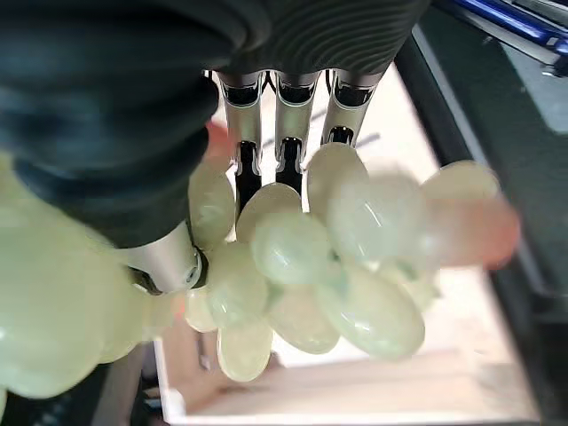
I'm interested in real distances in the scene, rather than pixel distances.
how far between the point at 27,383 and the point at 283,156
~5.0in
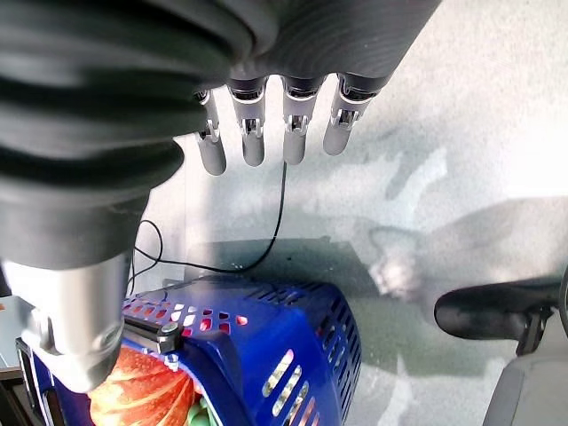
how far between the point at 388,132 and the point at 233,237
~15.5in
